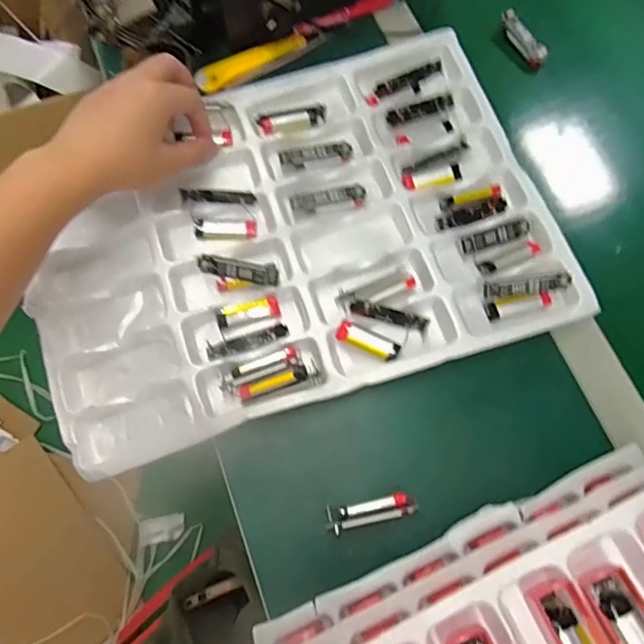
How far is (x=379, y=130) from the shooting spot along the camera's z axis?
1.636 ft

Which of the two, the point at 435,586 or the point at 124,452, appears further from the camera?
the point at 124,452

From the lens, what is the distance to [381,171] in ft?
1.597

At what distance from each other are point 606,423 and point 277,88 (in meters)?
0.434

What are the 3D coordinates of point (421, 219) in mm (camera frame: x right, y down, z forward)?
(91, -94, 473)

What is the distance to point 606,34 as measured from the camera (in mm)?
745

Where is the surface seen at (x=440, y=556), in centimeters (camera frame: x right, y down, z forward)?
(8.5, 16.7, 36.6)

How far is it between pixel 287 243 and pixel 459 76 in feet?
0.809

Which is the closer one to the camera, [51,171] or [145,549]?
[51,171]

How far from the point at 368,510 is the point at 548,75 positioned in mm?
745

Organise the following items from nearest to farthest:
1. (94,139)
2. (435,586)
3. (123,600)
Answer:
1. (435,586)
2. (94,139)
3. (123,600)

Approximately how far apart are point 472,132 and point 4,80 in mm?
1137

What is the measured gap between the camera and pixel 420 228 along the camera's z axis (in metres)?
0.456

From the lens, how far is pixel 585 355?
0.444 metres

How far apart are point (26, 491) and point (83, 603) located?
0.270m

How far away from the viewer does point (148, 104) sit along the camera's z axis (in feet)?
1.320

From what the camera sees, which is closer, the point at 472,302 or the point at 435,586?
the point at 435,586

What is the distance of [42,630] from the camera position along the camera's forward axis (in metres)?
1.030

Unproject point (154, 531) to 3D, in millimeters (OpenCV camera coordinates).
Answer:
(-352, 440, 1078)

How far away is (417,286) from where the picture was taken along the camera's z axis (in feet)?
1.467

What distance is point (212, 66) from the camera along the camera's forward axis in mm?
534

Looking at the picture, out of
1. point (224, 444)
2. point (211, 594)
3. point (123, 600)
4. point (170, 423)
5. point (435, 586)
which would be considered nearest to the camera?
point (435, 586)

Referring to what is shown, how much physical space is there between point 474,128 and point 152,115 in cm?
30.0
